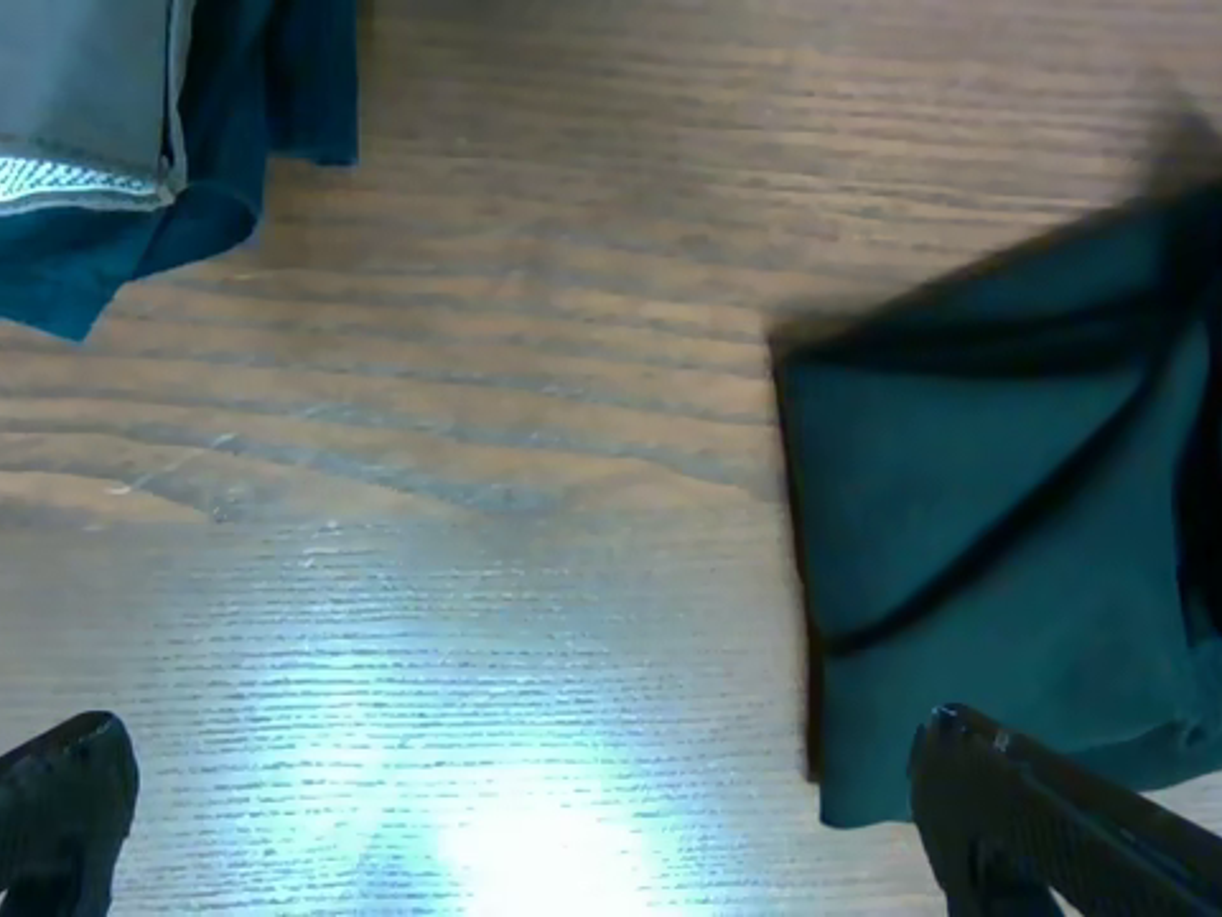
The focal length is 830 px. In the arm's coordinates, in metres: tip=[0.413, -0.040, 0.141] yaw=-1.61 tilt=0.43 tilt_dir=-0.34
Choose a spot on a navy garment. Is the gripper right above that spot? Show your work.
Navy garment: pixel (29, 268)
Where the gripper would land: (452, 548)
Offset right in the image ≈ -0.094 m
Offset up in the image ≈ 0.069 m
Image right, in the arm's axes = (cos(yaw), sin(yaw)) = (cos(-1.61), sin(-1.61)) = (-0.039, -0.999)
Image up, in the arm's axes = (-sin(yaw), cos(yaw)) = (0.999, -0.039)
Move = offset right · image right + offset up · image up = -0.094 · (-0.039, -0.999) + 0.069 · (0.999, -0.039) = (0.073, 0.091) m
New position = tip + move = (0.413, -0.040) + (0.073, 0.091) = (0.486, 0.051) m
Distance to move = √(0.073² + 0.091²) = 0.117 m
Lined up (within 0.02 m)? 0.117 ≥ 0.02, so no
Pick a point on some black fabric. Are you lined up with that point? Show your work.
Black fabric: pixel (1060, 434)
Where the gripper would land: (452, 548)
Offset right in the image ≈ 0.193 m
Offset up in the image ≈ 0.036 m
Image right, in the arm's axes = (cos(yaw), sin(yaw)) = (cos(-1.61), sin(-1.61)) = (-0.039, -0.999)
Image up, in the arm's axes = (-sin(yaw), cos(yaw)) = (0.999, -0.039)
Move = offset right · image right + offset up · image up = 0.193 · (-0.039, -0.999) + 0.036 · (0.999, -0.039) = (0.028, -0.194) m
New position = tip + move = (0.413, -0.040) + (0.028, -0.194) = (0.441, -0.234) m
Distance to move = √(0.028² + (-0.194)²) = 0.196 m
Lined up (within 0.02 m)? 0.196 ≥ 0.02, so no
